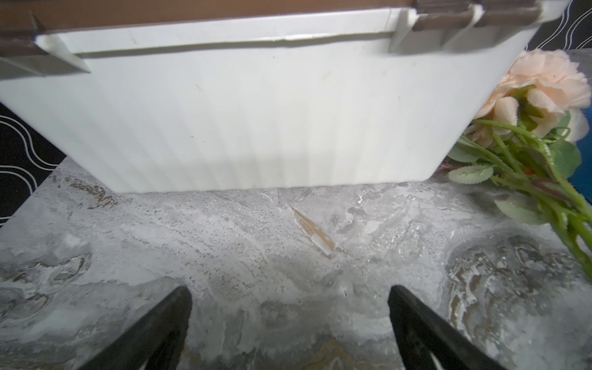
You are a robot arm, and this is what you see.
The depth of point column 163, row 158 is 0.17 metres.
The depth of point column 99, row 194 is 0.21 metres.
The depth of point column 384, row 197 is 0.19 metres.
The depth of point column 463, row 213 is 0.17 metres.
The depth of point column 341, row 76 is 0.11 metres.
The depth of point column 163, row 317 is 0.08 metres.
